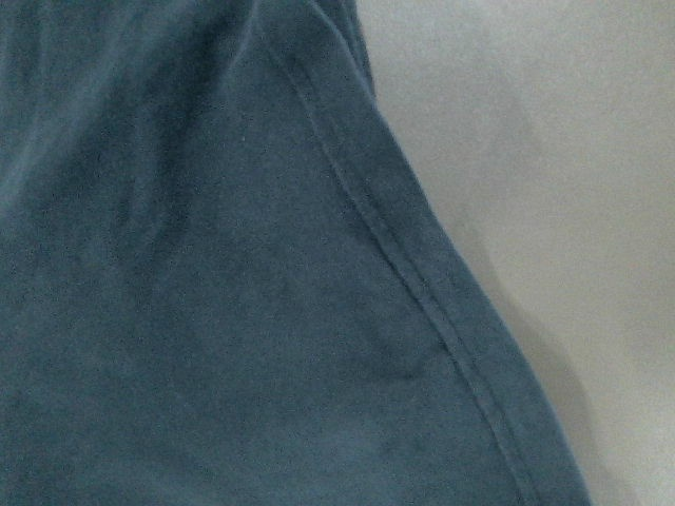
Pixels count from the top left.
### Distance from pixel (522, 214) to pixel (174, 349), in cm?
14

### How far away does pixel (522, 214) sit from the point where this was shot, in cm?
17

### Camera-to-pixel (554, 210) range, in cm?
17

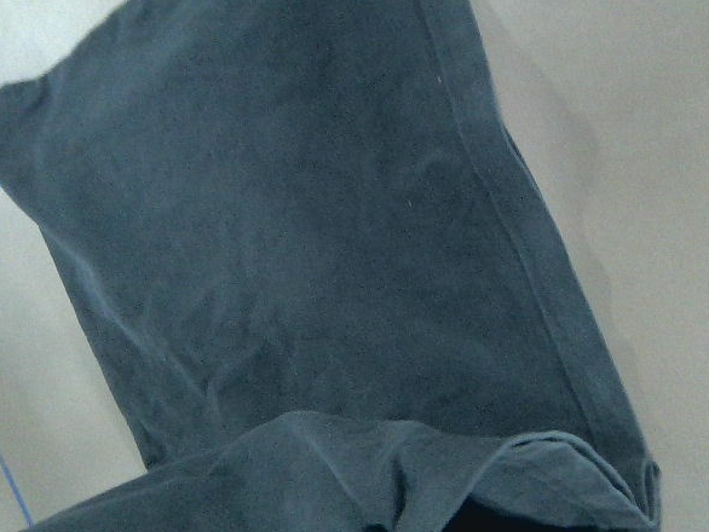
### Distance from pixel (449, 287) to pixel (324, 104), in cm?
12

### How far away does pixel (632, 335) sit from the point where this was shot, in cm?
27

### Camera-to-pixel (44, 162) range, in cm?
40

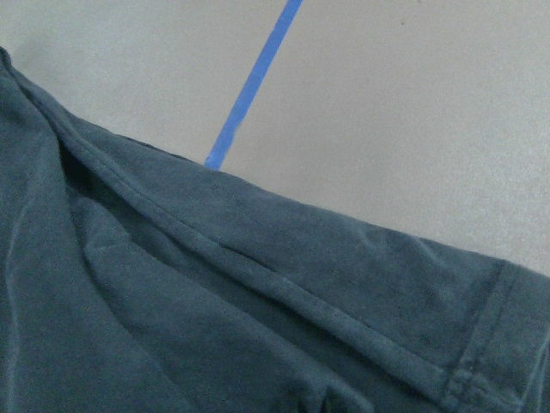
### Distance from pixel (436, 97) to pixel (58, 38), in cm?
27

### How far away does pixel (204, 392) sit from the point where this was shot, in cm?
17

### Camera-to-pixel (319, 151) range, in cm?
22

